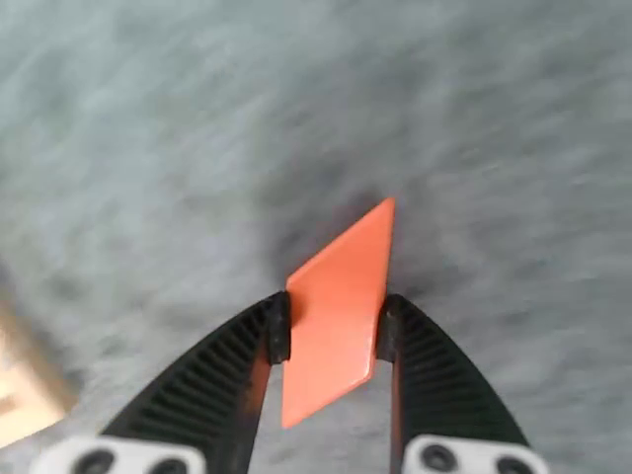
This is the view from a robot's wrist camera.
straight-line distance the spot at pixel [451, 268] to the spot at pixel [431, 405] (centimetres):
4.4
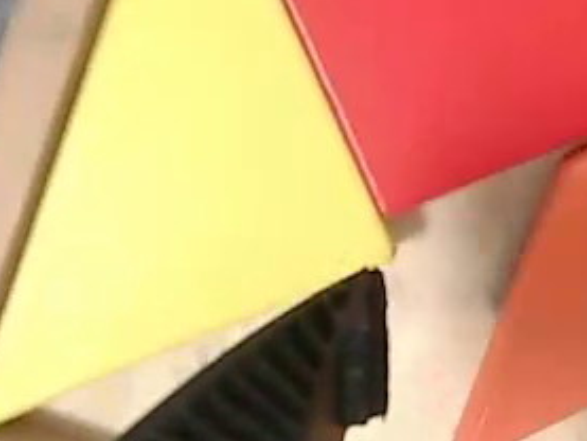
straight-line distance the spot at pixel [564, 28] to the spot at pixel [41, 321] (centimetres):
8.8
